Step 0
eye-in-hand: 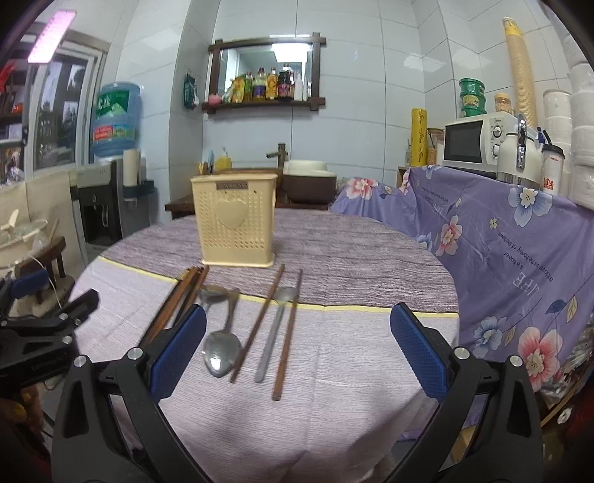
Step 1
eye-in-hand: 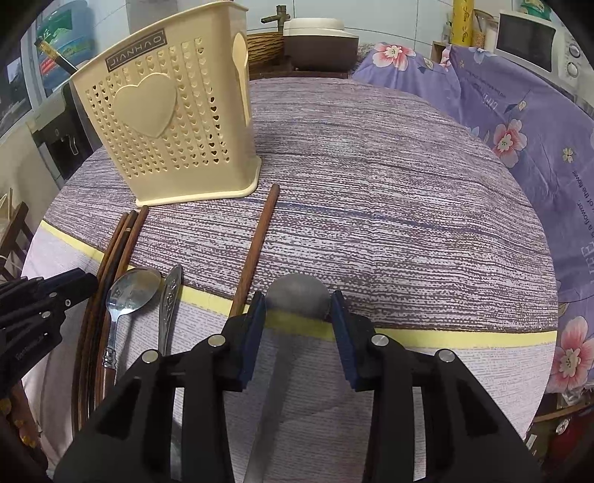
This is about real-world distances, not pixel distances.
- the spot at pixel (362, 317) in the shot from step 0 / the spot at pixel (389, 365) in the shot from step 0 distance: 8.0 cm
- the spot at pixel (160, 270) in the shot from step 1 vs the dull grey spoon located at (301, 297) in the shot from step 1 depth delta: 2.6 cm
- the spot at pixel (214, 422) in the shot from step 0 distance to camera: 12.7 cm
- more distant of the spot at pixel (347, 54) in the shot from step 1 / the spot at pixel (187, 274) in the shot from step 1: the spot at pixel (347, 54) in the shot from step 1
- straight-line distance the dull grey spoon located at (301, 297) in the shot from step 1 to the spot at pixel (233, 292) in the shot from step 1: 4.4 cm
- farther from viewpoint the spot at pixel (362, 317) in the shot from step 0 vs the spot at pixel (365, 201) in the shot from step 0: the spot at pixel (365, 201) in the shot from step 0
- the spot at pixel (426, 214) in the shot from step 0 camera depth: 95.6 cm
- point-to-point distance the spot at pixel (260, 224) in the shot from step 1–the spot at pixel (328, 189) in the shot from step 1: 6.6 cm
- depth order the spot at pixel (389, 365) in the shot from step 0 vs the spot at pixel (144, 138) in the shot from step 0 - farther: the spot at pixel (144, 138) in the shot from step 0
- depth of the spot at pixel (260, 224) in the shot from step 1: 16.5 cm
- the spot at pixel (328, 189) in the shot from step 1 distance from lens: 18.9 cm
